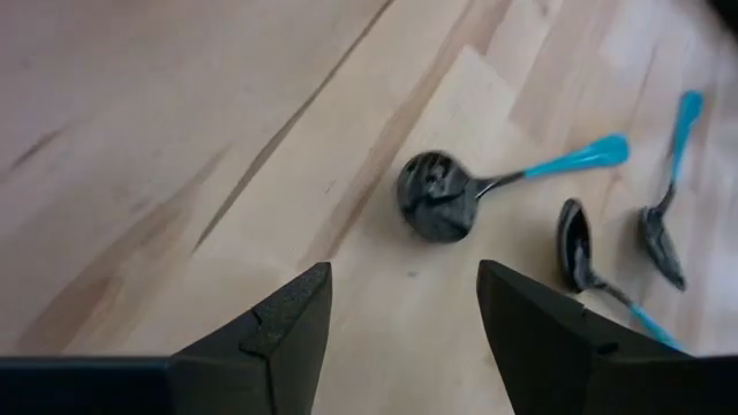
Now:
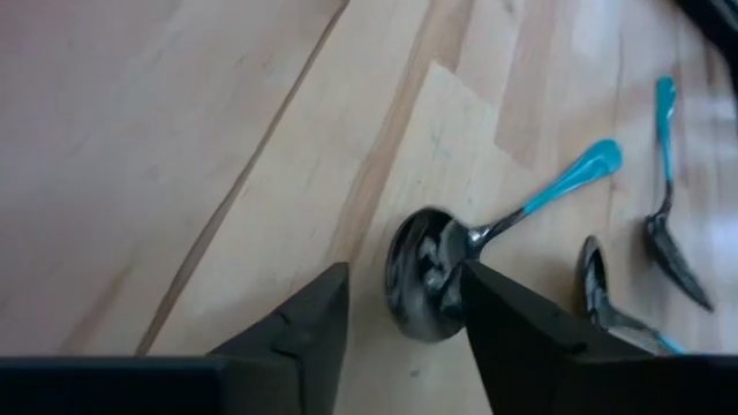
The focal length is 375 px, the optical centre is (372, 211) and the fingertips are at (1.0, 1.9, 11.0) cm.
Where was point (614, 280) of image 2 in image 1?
[598, 251]
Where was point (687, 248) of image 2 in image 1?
[680, 244]
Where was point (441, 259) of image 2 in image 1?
[444, 182]
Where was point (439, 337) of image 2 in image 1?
[439, 238]
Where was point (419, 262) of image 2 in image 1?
[427, 176]
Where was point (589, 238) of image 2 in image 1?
[574, 200]
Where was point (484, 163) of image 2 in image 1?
[497, 132]
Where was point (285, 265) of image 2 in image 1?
[323, 178]
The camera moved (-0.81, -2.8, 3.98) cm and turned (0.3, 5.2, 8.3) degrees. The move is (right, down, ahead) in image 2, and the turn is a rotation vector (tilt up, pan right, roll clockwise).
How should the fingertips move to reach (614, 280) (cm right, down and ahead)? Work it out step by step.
In image 1: (598, 251)
Lens distortion: small
With the camera's turn undone = (598, 251) rotated by (-0.3, -5.2, -8.3) degrees = (557, 222)
Parallax in y = 222 - 280 = -58 px
Pixels from centre = 222 - 211 = 11 px
Depth = (focal length * move down - pixels from centre * move ahead) / parallax = (375 * (-2.8) - 11 * 3.98) / (-58) = (-1050 - 43.78) / (-58) = -1093.78 / (-58) = 18.9 cm
Right of the camera ~ 12.4 cm
Down from the camera ~ 3.5 cm
From the fingertips = (right, down, depth) - fingertips = (12.4, 3.5, 18.9) - (1.0, 1.9, 11.0) = (11.4, 1.6, 7.9) cm
If I closed now, would that point be between the fingertips? no
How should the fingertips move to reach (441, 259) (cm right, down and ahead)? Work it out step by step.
In image 1: (444, 182)
Lens distortion: small
With the camera's turn undone = (444, 182) rotated by (-0.3, -5.2, -8.3) degrees = (405, 177)
Parallax in y = 177 - 259 = -82 px
Pixels from centre = 177 - 211 = -34 px
Depth = (focal length * move down - pixels from centre * move ahead) / parallax = (375 * (-2.8) - (-34) * 3.98) / (-82) = (-1050 - (-135.32)) / (-82) = -914.68 / (-82) = 11.2 cm
Right of the camera = (x - centre x) * depth / focal length = (441 - 372) * 11.2 / 375 = 2.1 cm
Down from the camera = (y - centre y) * depth / focal length = (259 - 211) * 11.2 / 375 = 1.4 cm
From the fingertips = (right, down, depth) - fingertips = (2.1, 1.4, 11.2) - (1.0, 1.9, 11.0) = (1.1, -0.5, 0.2) cm
If I closed now, would that point be between the fingertips? yes
